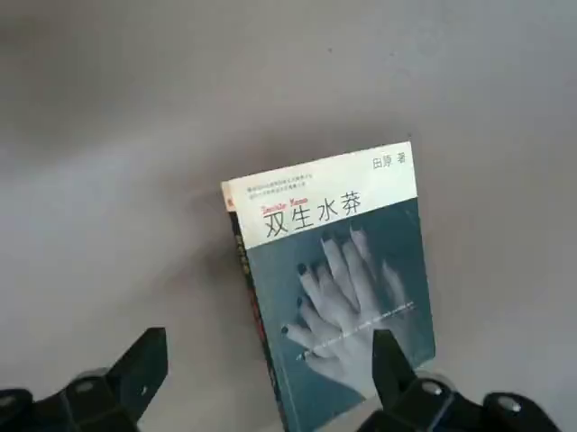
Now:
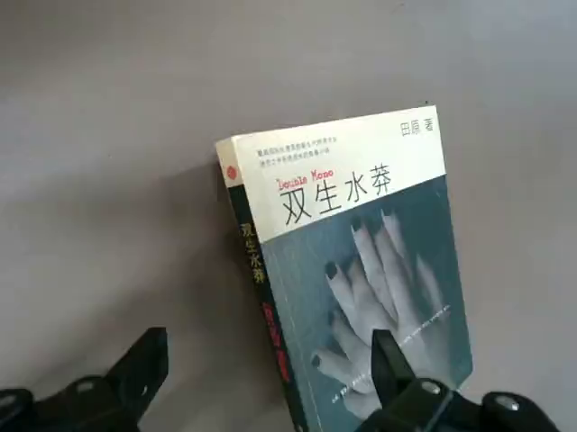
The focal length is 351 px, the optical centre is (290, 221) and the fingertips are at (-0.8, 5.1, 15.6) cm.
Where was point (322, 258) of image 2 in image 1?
[295, 260]
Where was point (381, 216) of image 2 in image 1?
[349, 231]
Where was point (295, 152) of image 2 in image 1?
[277, 187]
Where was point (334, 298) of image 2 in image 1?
[303, 288]
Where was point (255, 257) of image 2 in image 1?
[243, 258]
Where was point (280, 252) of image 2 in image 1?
[262, 255]
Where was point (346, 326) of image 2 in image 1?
[312, 308]
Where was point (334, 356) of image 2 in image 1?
[300, 328]
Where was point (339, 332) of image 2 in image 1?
[305, 312]
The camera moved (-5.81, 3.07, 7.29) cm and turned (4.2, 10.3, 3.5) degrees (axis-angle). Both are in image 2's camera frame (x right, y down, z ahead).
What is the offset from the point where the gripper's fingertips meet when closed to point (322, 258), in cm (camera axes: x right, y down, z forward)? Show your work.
In image 1: (295, 260)
Lens distortion: small
Corrected for the turn = (295, 260) rotated by (-4.2, -10.3, -3.5) degrees = (234, 289)
Shift in x = 234 - 322 = -88 px
Pixels from centre = 234 - 290 = -56 px
Depth = (focal length × move right - pixels from centre × move ahead) / shift = (351 × (-5.81) - (-56) × 7.29) / (-88) = (-2039.31 - (-408.24)) / (-88) = -1631.07 / (-88) = 18.5 cm
Right of the camera = (x - centre x) × depth / focal length = (322 - 290) × 18.5 / 351 = 1.7 cm
Down from the camera = (y - centre y) × depth / focal length = (258 - 221) × 18.5 / 351 = 2.0 cm
Offset = (right, down, depth) - fingertips = (1.7, 2.0, 18.5) - (-0.8, 5.1, 15.6) = (2.5, -3.1, 2.9) cm
Would the fingertips close on that exact spot? no
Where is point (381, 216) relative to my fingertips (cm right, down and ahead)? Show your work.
In image 1: (349, 231)
Lens distortion: small
Corrected for the turn = (349, 231) rotated by (-4.2, -10.3, -3.5) degrees = (287, 255)
Shift in x = 287 - 381 = -94 px
Pixels from centre = 287 - 290 = -3 px
Depth = (focal length × move right - pixels from centre × move ahead) / shift = (351 × (-5.81) - (-3) × 7.29) / (-94) = (-2039.31 - (-21.87)) / (-94) = -2017.44 / (-94) = 21.5 cm
Right of the camera = (x - centre x) × depth / focal length = (381 - 290) × 21.5 / 351 = 5.6 cm
Down from the camera = (y - centre y) × depth / focal length = (216 - 221) × 21.5 / 351 = -0.3 cm
Offset = (right, down, depth) - fingertips = (5.6, -0.3, 21.5) - (-0.8, 5.1, 15.6) = (6.4, -5.4, 5.9) cm
Would the fingertips close on that exact spot? no
